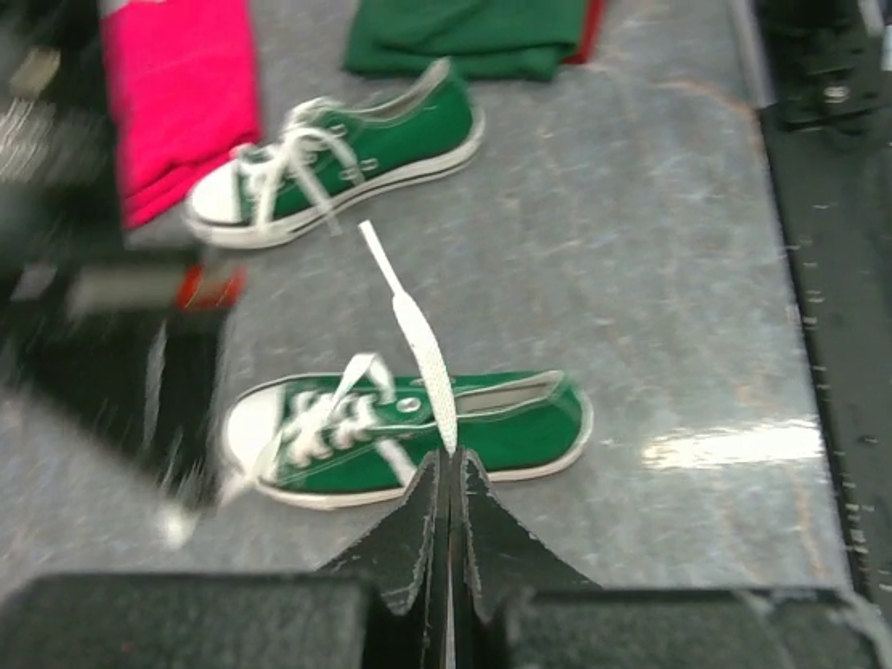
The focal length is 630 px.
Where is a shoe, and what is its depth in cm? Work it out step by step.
Pixel: (337, 156)
Opposite edges: (193, 230), (468, 93)
Apparent size = √((468 - 193)² + (230 - 93)²) = 307 px
Real size ≈ 25.1 cm
Distance from the camera = focal length × real size / apparent size = 630 × 25.1 / 307 = 51.5 cm
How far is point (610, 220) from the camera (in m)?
0.458
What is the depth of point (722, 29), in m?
0.487
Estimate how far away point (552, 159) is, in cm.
49.0
